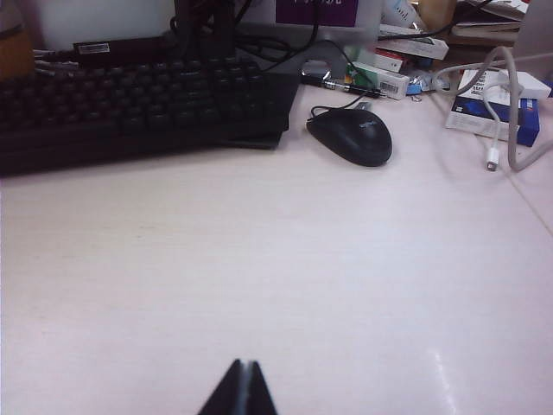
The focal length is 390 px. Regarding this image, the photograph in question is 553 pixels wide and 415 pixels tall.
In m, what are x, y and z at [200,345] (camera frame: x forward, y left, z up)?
(0.236, 0.050, -0.082)

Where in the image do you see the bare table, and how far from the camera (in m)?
(258, 277), 0.279 m

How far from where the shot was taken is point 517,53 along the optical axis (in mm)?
571

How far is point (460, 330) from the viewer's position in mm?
248

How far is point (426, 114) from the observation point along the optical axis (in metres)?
0.51

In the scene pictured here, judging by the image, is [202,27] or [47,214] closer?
[47,214]

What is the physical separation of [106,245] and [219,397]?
251 mm

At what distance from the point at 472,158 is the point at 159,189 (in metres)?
0.32

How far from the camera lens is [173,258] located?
0.29 metres

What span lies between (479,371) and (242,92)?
34.3 centimetres

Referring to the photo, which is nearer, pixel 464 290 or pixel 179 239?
pixel 464 290

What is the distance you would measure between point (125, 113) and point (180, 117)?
54 mm

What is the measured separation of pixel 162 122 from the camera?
38.0cm

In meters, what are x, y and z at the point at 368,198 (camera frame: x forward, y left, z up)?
(0.359, -0.078, 0.009)

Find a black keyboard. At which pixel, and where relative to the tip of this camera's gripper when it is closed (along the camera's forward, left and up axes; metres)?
[130, 104], offset (0.304, 0.147, 0.144)

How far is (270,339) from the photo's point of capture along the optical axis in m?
0.24

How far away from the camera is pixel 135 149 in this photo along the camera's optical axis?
1.261 feet

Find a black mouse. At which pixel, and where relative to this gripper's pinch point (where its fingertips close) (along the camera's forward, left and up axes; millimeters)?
(350, 137), offset (305, -77, 111)

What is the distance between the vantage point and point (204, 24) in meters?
0.49

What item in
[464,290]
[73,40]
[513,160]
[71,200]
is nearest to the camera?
[464,290]
